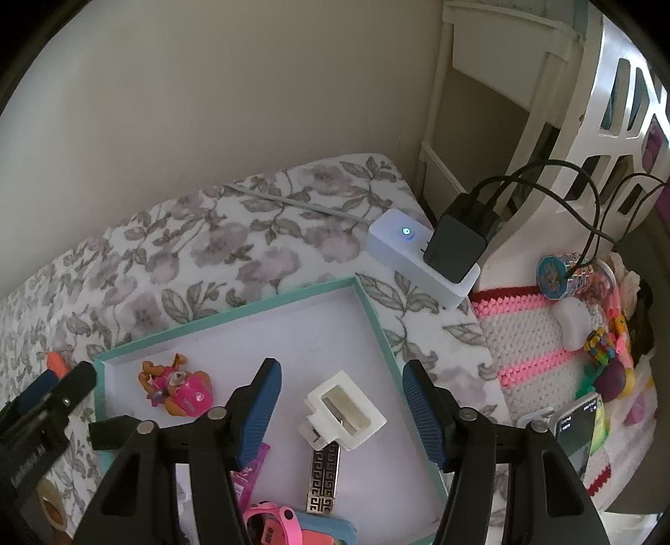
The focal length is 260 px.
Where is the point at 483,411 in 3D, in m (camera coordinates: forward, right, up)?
(0.187, 0.127, -0.103)

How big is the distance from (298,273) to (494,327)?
21.2cm

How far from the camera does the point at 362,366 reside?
0.208 m

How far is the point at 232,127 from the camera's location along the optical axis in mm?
295

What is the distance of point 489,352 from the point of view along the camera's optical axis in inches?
8.46

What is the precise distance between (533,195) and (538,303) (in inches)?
6.49

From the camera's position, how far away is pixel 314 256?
0.262 metres

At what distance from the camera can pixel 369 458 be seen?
172 mm

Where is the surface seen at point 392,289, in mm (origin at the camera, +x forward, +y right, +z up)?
(246, 51, 6)

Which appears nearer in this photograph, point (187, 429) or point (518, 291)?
point (187, 429)

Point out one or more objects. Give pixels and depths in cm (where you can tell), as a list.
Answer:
- gold-patterned bar [323,482]: 15.0 cm
- phone [578,424]
- white power strip [419,252]: 23.3 cm
- pink watch [272,524]
- black adapter [457,247]: 18.3 cm
- shallow teal-rimmed tray [370,313]: 20.6 cm

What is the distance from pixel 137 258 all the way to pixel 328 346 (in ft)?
0.938

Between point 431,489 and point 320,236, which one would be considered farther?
point 320,236

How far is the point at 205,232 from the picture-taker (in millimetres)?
282

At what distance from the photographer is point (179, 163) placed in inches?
12.15

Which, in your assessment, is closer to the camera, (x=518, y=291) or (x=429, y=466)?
(x=429, y=466)

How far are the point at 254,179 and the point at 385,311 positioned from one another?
263 millimetres

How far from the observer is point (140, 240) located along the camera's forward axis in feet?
0.932
